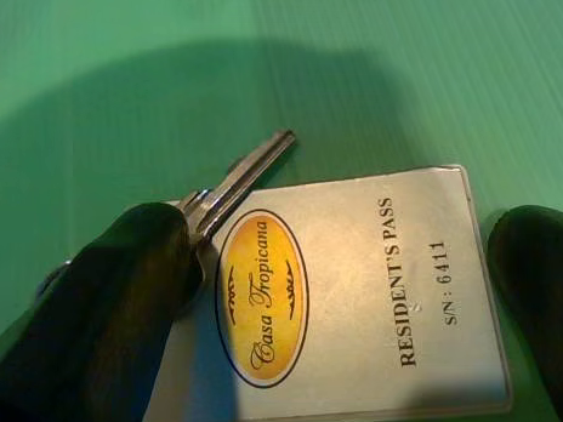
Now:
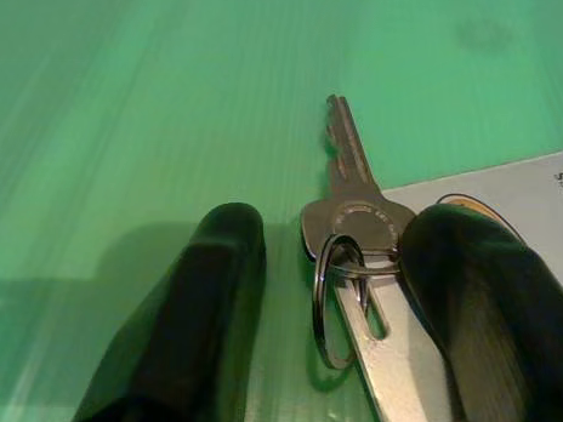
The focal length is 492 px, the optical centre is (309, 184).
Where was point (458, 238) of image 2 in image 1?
on the gripper
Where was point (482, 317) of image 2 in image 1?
on the gripper
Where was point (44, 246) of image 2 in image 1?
out of view
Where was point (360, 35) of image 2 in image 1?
out of view
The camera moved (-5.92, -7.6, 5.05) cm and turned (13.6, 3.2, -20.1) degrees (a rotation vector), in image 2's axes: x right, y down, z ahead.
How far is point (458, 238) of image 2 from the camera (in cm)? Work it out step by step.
In image 1: it moves with the camera, so can't triangulate
Depth ≈ 8.6 cm
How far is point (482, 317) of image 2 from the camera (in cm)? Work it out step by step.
In image 1: it moves with the camera, so can't triangulate
Depth ≈ 7.5 cm
